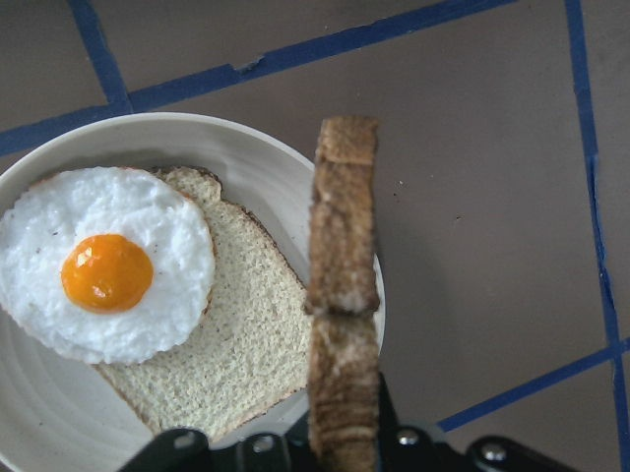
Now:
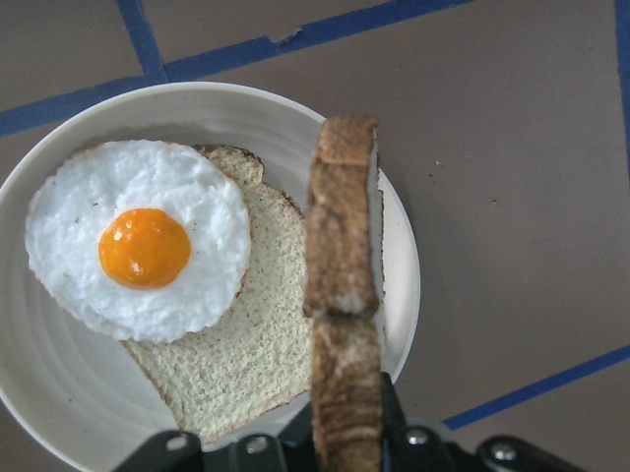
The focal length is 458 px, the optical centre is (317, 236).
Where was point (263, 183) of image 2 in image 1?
[222, 200]
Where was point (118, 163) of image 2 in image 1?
[75, 192]
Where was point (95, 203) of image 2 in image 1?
[55, 232]
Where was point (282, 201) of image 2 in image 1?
[242, 216]
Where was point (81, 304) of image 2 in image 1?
[49, 332]
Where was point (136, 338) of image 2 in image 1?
[107, 361]
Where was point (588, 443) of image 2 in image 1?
[561, 438]
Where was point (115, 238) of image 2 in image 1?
[77, 265]
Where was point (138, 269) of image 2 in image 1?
[102, 294]
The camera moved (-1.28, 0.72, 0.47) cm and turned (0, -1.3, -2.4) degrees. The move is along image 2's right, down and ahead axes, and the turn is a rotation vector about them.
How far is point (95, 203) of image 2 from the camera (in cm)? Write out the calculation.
Match in image 1: (55, 232)
Lens distortion: small
Without the rotation = (55, 232) rotated by (0, 1.3, 2.4) degrees = (69, 221)
Parallax in x = 69 - 95 = -26 px
Pixels from centre = 69 - 317 = -248 px
Depth = (focal length * move right - pixels from centre * move ahead) / parallax = (458 * (-1.28) - (-248) * 0.47) / (-26) = (-586.24 - (-116.56)) / (-26) = -469.68 / (-26) = 18.1 cm
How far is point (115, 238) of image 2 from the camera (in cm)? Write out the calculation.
Match in image 1: (77, 265)
Lens distortion: small
Without the rotation = (77, 265) rotated by (0, 1.3, 2.4) degrees = (89, 255)
Parallax in x = 89 - 115 = -26 px
Pixels from centre = 89 - 317 = -228 px
Depth = (focal length * move right - pixels from centre * move ahead) / parallax = (458 * (-1.28) - (-228) * 0.47) / (-26) = (-586.24 - (-107.16)) / (-26) = -479.08 / (-26) = 18.4 cm
